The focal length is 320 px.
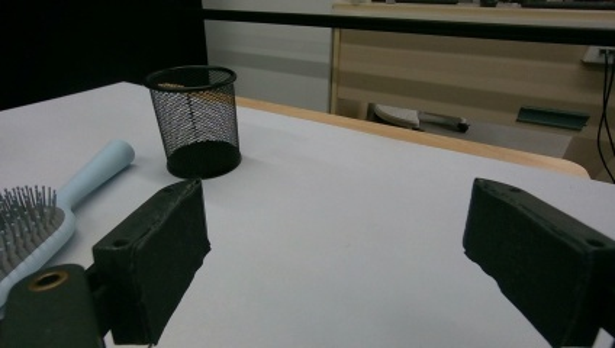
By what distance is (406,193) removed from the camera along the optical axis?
1.025 ft

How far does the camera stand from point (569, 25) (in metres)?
0.938

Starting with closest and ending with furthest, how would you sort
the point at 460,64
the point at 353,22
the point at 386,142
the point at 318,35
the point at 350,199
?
the point at 350,199 → the point at 386,142 → the point at 353,22 → the point at 460,64 → the point at 318,35

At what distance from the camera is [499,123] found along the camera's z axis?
1.285 metres

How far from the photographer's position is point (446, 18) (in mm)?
1151

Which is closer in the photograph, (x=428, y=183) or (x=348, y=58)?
(x=428, y=183)

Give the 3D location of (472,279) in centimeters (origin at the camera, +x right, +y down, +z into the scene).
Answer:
(11.6, 7.4, 22.0)

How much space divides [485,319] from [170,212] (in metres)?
0.202

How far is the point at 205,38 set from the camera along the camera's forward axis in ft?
4.986

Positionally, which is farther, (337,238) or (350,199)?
(350,199)

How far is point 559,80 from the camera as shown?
3.617 ft

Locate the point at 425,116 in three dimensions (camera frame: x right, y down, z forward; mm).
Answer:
(762, -364, 2018)

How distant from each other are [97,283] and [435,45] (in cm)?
141.3

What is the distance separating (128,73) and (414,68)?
130.4 cm

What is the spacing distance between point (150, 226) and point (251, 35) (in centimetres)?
167.2

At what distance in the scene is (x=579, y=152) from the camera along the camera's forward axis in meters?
1.227

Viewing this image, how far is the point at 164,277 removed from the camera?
7.2cm

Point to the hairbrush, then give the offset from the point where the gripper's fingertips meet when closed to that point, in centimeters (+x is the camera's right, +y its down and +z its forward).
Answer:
[51,208], offset (-20.7, 2.0, 13.0)
